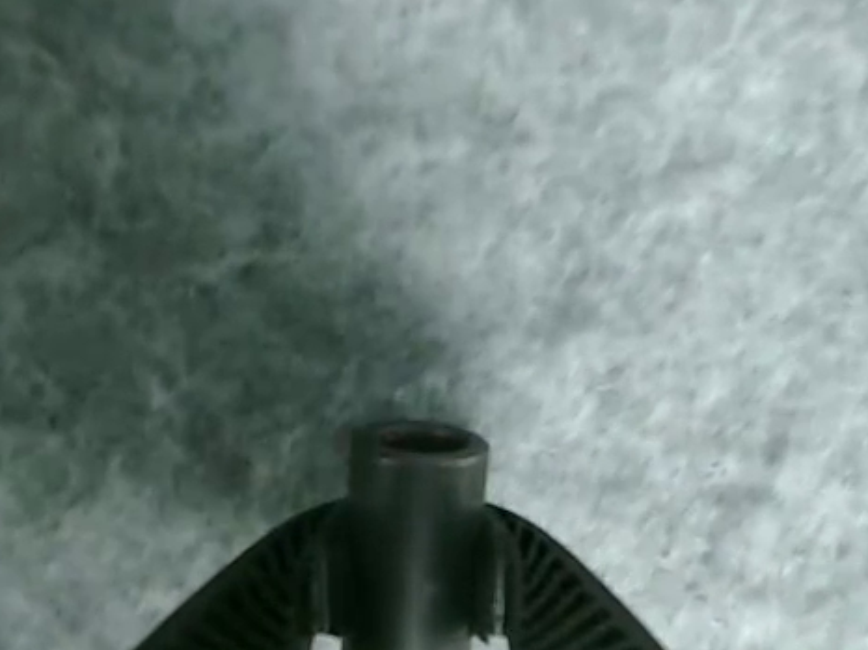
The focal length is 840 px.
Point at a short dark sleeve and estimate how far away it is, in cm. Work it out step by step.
Position in the image: (418, 481)
Endpoints: (326, 562), (500, 562)
Size in the image = 500 - 326 = 174 px
Actual size ≈ 2.2 cm
Distance = focal length · actual size / size in the image = 840 · 2.2 / 174 = 10.6 cm
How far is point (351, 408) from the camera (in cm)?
12.8
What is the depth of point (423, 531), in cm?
10.5
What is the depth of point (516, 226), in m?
0.13
